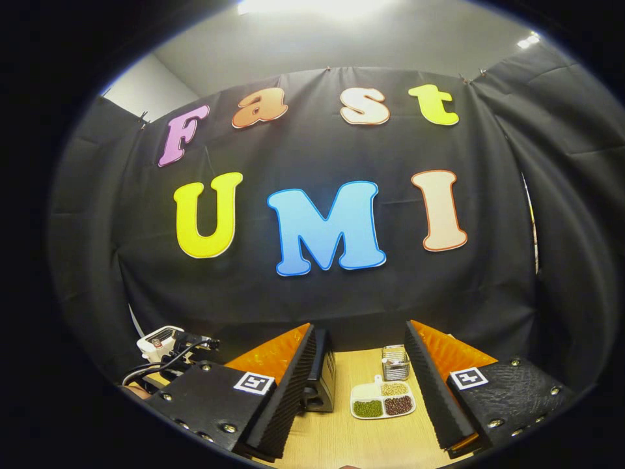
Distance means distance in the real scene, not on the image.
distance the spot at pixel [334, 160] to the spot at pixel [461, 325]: 31.4 inches.
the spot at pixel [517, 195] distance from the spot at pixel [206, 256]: 46.8 inches.
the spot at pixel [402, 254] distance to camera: 23.0 inches.
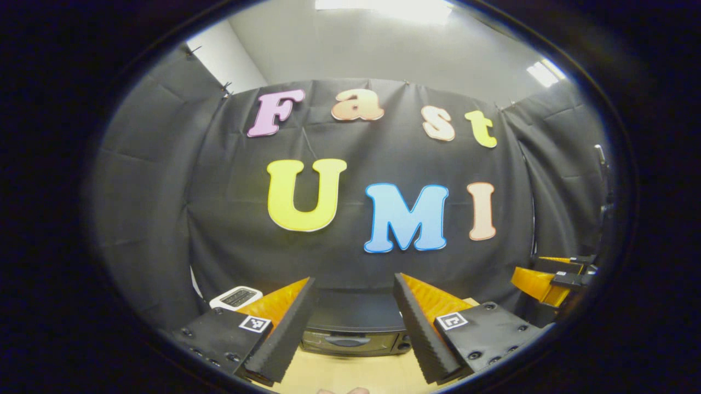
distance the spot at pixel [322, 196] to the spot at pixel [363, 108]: 21.5 inches.
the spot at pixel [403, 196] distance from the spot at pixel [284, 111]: 31.0 inches.
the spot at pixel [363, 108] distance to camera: 30.1 inches.
